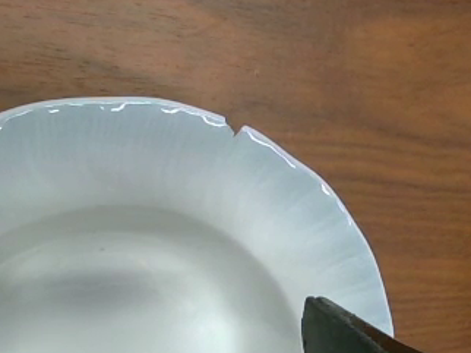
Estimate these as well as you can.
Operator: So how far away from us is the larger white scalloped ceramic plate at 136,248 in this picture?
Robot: 7.7 inches.
